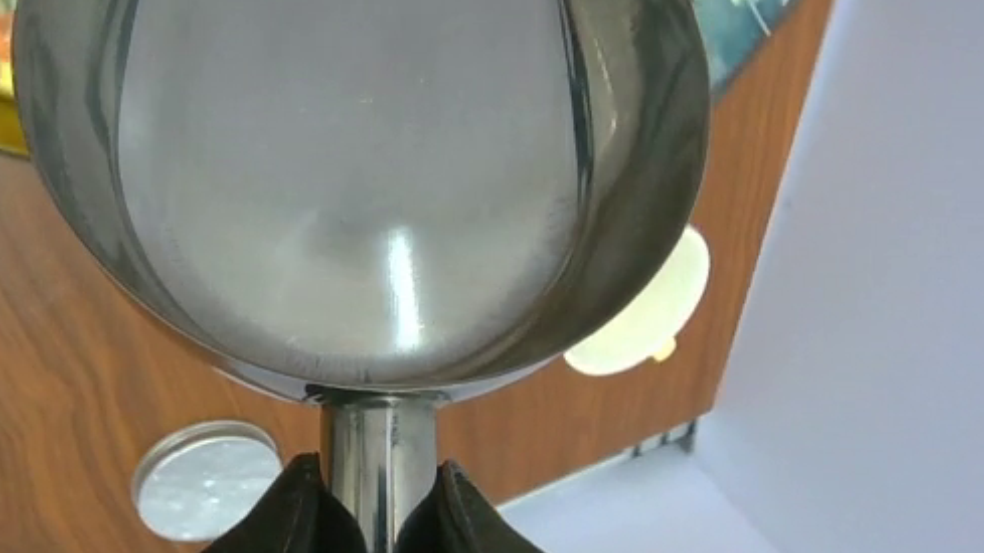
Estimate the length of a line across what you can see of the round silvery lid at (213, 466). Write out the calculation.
Actual span ≈ 8.7 cm
Opposite edges: (151, 529), (253, 426)
Span in pixels = √((253 − 151)² + (529 − 426)²) = 145 px
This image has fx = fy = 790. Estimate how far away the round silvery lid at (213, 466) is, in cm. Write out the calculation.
Depth = focal length × actual span / span in pixels = 790 × 8.7 / 145 = 47.4 cm
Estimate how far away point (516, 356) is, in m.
0.13
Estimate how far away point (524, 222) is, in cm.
13.7
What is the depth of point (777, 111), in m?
0.49
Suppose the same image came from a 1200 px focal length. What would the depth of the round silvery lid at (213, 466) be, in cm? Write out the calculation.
Depth = focal length × actual span / span in pixels = 1200 × 8.7 / 145 = 72.0 cm
